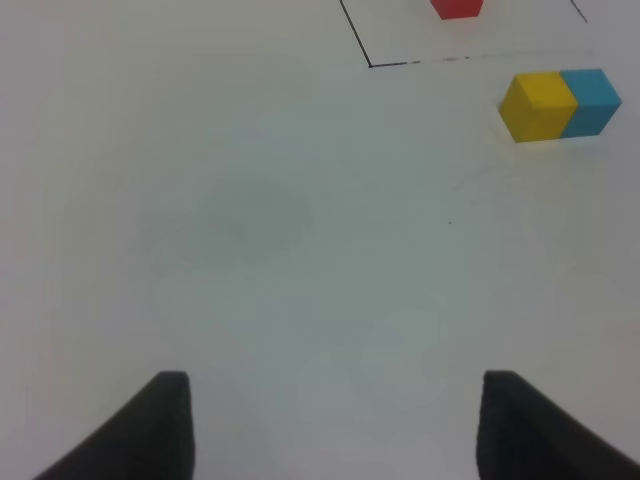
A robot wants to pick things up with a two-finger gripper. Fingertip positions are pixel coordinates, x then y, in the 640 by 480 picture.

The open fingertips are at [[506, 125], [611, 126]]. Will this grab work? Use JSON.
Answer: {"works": true}

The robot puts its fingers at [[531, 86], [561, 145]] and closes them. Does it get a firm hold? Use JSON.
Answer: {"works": true}

